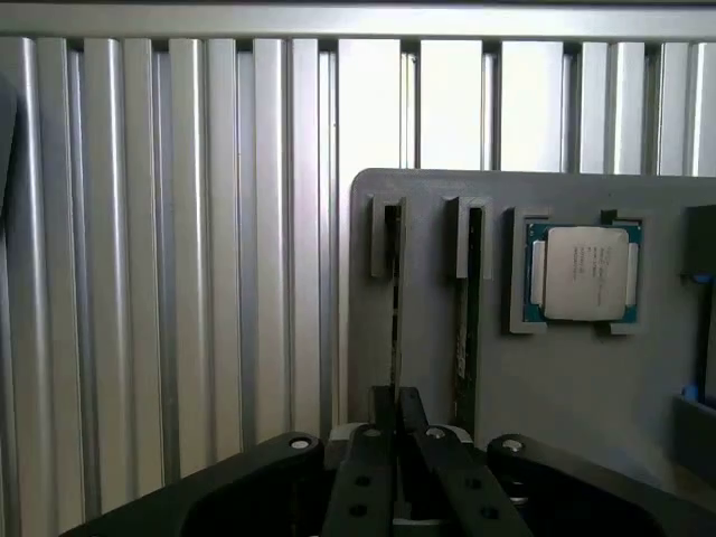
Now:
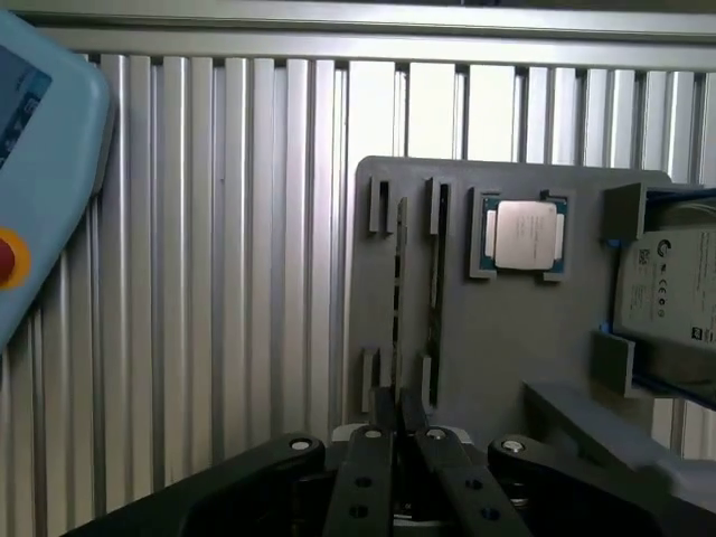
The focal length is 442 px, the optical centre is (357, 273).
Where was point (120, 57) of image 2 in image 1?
[24, 40]
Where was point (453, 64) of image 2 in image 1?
[480, 41]
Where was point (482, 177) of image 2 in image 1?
[524, 194]
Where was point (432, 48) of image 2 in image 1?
[451, 20]
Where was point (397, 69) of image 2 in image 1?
[403, 50]
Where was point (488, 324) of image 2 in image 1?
[533, 393]
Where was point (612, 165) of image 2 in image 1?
[695, 169]
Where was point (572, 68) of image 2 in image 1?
[640, 43]
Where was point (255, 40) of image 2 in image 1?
[209, 15]
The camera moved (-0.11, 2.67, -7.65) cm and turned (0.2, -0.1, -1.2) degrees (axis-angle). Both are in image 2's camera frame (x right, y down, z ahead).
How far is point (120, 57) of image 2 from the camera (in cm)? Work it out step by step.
Match in image 1: (24, 40)
Lens distortion: small
Without the rotation = (24, 40) rotated by (-0.2, 0.1, 1.2) degrees = (31, 35)
Shift in x = 31 - 120 = -89 px
Pixels from centre = 31 - 357 = -326 px
Depth = (focal length * move right - pixels from centre * move ahead) / shift = (442 * (-0.11) - (-326) * (-7.65)) / (-89) = (-48.62 - 2493.9) / (-89) = -2542.52 / (-89) = 28.6 cm
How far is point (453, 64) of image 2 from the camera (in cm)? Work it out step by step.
Match in image 1: (480, 41)
Lens distortion: small
Without the rotation = (480, 41) rotated by (-0.2, 0.1, 1.2) degrees = (485, 45)
Shift in x = 485 - 453 = 32 px
Pixels from centre = 485 - 357 = 128 px
Depth = (focal length * move right - pixels from centre * move ahead) / shift = (442 * (-0.11) - 128 * (-7.65)) / 32 = (-48.62 - (-979.2)) / 32 = 930.58 / 32 = 29.1 cm
